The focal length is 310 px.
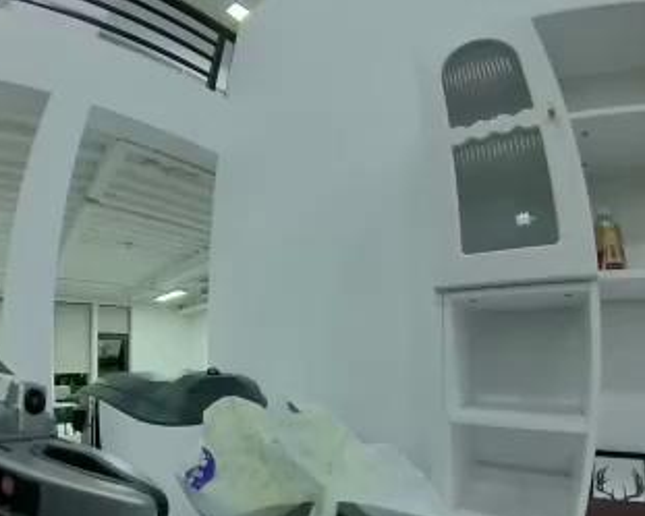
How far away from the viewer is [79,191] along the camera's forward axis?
2.39 m

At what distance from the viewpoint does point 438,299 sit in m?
0.61

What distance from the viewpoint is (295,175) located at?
1.41 metres

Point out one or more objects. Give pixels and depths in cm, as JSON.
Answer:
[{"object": "pack", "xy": [272, 450], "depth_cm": 11.3}]

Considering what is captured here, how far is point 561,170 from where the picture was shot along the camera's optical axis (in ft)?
1.65

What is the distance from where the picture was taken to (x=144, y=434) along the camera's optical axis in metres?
0.65

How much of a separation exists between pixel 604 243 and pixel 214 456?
0.80m

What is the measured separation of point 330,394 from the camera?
3.322ft

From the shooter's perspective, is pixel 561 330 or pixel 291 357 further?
pixel 291 357

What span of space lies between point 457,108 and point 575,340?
0.59 metres

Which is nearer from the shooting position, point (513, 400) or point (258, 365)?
point (513, 400)

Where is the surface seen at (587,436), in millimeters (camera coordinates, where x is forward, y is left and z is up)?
(361, -448, -263)

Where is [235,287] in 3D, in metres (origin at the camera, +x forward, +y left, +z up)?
(1.542, 0.432, -0.133)

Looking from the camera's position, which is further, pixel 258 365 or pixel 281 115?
pixel 281 115

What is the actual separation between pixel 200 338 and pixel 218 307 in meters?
4.27

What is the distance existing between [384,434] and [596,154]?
0.94m

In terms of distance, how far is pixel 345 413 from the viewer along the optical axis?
95.3cm

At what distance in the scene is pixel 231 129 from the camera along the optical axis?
1.96 metres
